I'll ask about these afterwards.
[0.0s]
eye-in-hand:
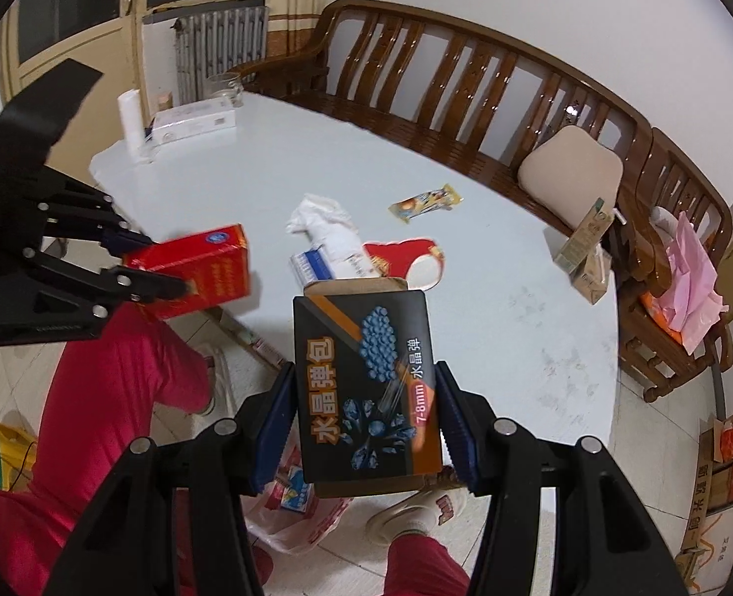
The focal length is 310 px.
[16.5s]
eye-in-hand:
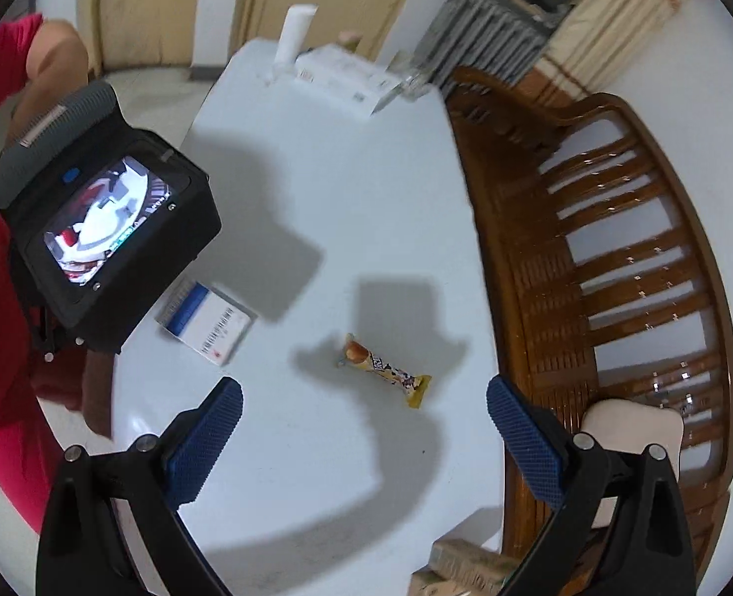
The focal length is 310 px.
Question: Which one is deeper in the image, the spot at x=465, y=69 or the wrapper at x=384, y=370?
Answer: The spot at x=465, y=69

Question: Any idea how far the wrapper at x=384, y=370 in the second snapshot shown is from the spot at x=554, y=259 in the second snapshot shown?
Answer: ~37 inches

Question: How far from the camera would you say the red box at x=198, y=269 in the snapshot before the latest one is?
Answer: ~7 inches

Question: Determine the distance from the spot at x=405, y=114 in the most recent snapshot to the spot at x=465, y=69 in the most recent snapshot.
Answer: ~24 inches

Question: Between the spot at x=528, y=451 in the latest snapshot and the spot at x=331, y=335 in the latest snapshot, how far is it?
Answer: ~10 inches

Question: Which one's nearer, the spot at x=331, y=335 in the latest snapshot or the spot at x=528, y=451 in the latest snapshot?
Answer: The spot at x=528, y=451 in the latest snapshot

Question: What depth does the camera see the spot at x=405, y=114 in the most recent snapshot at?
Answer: ~20 inches

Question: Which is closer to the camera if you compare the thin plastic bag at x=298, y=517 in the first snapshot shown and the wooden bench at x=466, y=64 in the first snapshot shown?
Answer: The thin plastic bag

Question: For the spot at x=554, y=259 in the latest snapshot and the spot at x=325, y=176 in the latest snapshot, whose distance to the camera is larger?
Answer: The spot at x=554, y=259 in the latest snapshot

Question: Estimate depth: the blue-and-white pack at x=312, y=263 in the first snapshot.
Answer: ~13 inches

